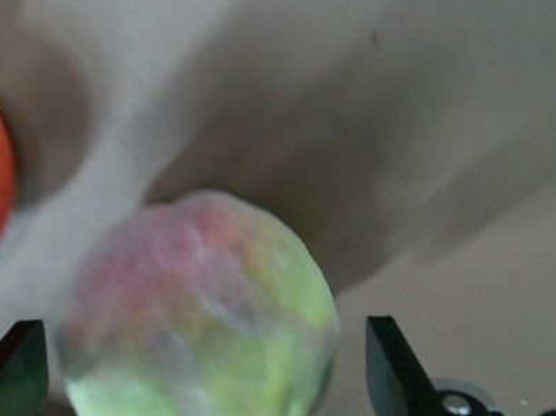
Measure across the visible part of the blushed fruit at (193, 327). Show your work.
Real span ≈ 7.4 cm
Edge pixels: (59, 327), (338, 327)
Apparent span = 338 - 59 = 279 px
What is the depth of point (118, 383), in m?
0.128
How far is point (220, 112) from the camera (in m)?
0.166
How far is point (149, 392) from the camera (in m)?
0.126
